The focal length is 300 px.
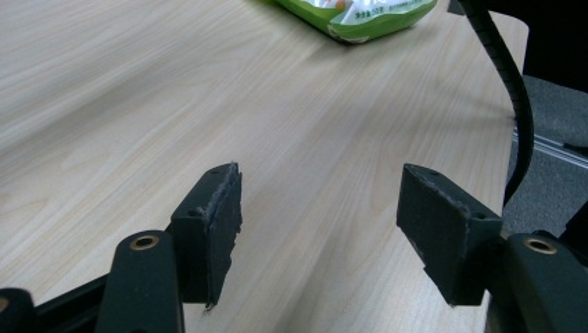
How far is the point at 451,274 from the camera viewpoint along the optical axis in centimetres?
7.6

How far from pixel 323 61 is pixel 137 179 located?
0.619ft

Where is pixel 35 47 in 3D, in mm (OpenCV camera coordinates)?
(-232, -107, 268)

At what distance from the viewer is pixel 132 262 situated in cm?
6.1

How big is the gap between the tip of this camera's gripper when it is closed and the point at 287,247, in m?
0.066

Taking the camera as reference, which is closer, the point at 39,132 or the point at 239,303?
the point at 239,303

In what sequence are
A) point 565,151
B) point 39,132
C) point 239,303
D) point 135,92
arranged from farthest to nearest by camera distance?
1. point 565,151
2. point 135,92
3. point 39,132
4. point 239,303

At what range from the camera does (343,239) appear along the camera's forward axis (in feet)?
0.563

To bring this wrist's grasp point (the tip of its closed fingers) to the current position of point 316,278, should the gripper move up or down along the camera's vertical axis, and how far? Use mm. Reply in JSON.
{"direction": "down", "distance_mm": 51}

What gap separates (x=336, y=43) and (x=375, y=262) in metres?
0.223

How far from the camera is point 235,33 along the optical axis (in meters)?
0.302

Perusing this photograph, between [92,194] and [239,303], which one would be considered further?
[92,194]

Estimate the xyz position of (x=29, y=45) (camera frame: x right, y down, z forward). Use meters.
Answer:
(-0.239, -0.110, 0.270)

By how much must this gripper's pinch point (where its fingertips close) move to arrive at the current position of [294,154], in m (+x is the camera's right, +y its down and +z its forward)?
(-0.009, -0.016, 0.095)

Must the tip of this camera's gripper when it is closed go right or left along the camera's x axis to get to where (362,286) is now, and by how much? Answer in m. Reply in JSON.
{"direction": "right", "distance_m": 0.026}

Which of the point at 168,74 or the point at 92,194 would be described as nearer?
the point at 92,194

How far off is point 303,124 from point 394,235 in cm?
10.3

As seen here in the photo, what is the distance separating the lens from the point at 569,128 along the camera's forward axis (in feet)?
3.891

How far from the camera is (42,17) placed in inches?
11.83

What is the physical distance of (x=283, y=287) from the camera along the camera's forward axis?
0.153m

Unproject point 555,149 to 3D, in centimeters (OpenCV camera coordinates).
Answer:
(97.1, -6.6, 111.0)

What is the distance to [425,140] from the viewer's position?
8.82 inches

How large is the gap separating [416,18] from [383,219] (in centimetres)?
23.7

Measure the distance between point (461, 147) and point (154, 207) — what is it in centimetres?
21.4

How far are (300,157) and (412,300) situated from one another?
10.8 centimetres

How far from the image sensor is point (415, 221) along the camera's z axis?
0.309 ft

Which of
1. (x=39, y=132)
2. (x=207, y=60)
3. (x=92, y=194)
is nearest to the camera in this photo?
(x=92, y=194)
